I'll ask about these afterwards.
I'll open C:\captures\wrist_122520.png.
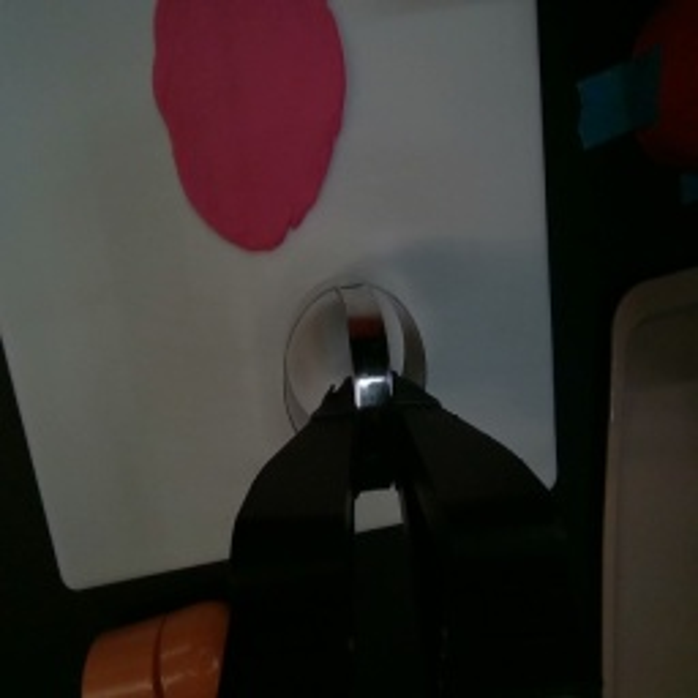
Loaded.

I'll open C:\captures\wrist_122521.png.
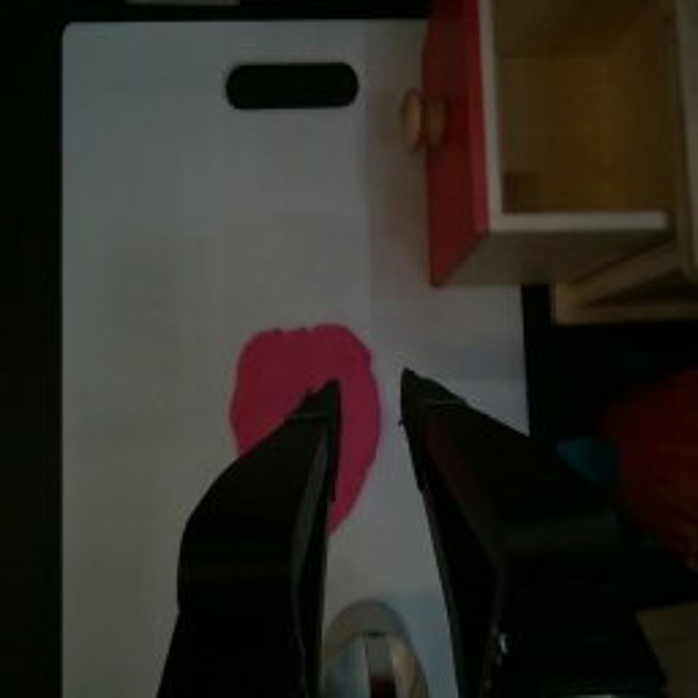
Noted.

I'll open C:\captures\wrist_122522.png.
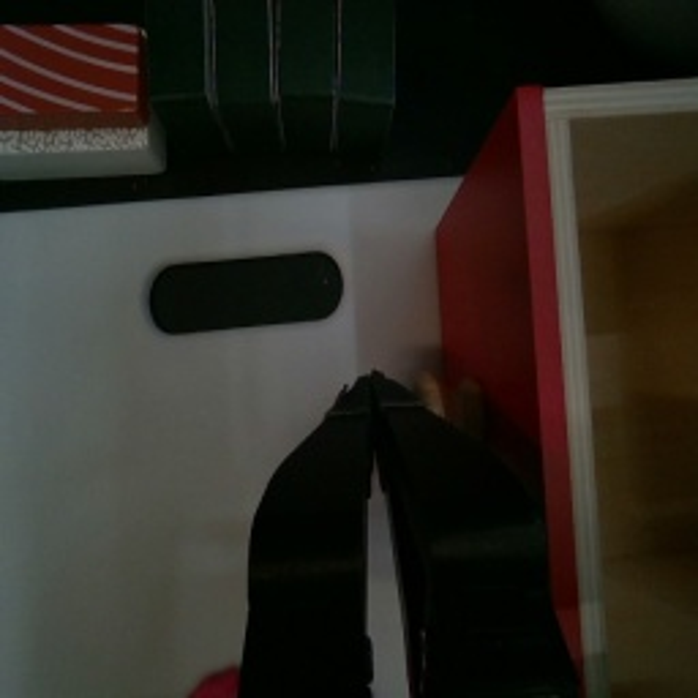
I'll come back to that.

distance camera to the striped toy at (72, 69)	19.1 cm
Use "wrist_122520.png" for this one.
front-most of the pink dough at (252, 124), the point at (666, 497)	The pink dough at (252, 124)
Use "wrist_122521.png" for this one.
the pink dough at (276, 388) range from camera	28.4 cm
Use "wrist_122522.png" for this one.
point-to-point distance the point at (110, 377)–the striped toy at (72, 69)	10.9 cm
